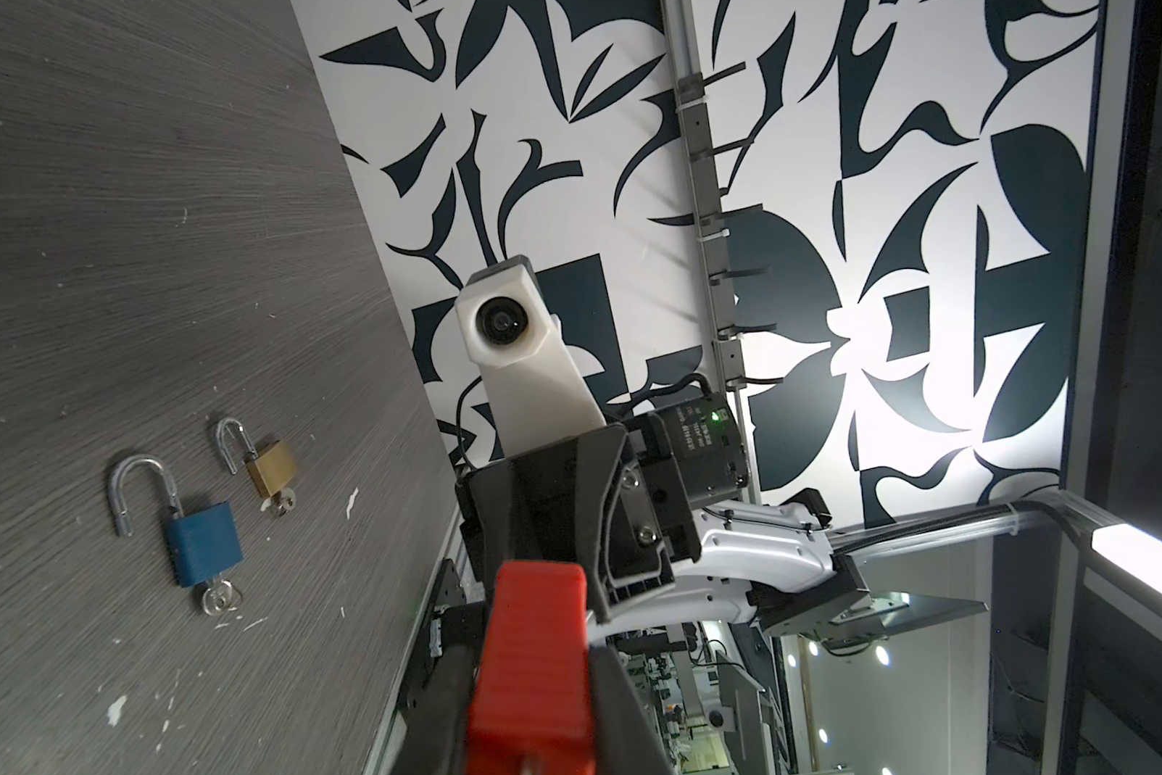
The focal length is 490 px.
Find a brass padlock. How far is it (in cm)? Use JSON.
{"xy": [272, 468], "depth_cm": 34.4}
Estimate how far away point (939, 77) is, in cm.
61.1
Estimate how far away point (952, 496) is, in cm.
79.5
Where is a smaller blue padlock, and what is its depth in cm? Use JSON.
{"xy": [204, 544], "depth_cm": 27.0}
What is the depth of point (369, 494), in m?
0.486
